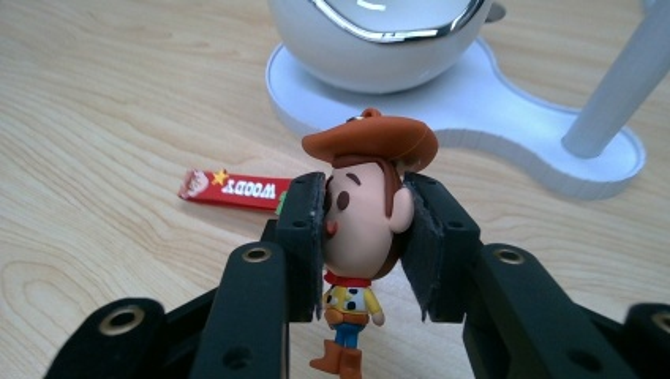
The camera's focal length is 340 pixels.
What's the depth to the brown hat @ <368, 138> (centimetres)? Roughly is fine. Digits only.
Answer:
9
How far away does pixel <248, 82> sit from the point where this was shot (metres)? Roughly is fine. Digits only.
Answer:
0.28
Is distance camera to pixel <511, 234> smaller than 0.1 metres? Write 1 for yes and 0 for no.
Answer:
0
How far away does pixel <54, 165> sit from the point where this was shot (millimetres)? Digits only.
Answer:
235
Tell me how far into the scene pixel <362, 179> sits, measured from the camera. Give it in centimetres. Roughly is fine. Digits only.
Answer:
9
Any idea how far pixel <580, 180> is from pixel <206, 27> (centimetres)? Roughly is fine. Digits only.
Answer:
34
